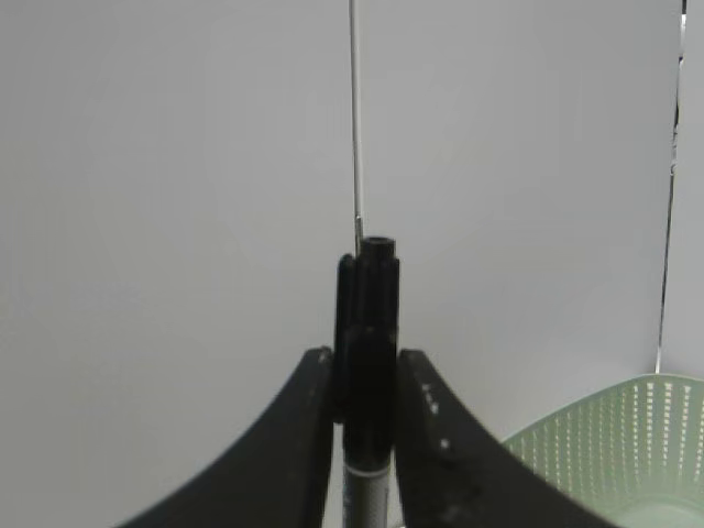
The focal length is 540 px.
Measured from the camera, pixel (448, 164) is 38 centimetres away.
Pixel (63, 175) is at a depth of 24 centimetres.
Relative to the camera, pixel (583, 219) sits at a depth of 49 centimetres.
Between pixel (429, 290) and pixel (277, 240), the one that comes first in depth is pixel (277, 240).
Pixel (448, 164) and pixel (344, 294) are 29 centimetres apart.
